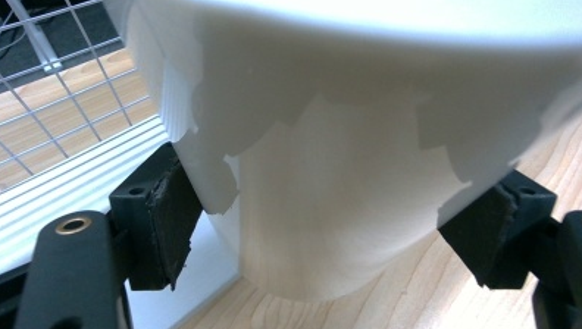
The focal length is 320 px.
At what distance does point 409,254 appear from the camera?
0.699 ft

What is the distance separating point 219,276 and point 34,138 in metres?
0.207

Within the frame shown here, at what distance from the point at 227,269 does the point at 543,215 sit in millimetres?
161

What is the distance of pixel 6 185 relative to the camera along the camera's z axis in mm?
231

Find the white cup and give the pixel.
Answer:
(349, 134)

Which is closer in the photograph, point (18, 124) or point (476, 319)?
point (476, 319)

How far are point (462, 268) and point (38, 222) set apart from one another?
0.914 ft

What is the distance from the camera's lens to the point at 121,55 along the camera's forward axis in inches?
13.32

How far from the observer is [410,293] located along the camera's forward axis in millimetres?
198

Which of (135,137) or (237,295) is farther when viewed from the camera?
(135,137)

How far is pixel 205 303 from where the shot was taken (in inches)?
7.22

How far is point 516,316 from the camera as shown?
19.1 cm

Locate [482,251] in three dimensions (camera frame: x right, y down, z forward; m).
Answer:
(0.050, 0.023, 0.082)

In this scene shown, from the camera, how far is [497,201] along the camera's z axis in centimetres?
7.6

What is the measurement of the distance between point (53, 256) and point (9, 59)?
1827mm

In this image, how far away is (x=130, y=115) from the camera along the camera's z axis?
0.281m

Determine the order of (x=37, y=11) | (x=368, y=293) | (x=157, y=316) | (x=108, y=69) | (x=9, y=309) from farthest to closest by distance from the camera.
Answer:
(x=37, y=11)
(x=108, y=69)
(x=368, y=293)
(x=157, y=316)
(x=9, y=309)

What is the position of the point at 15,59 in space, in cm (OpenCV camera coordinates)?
(-119.9, -45.7, 138.2)
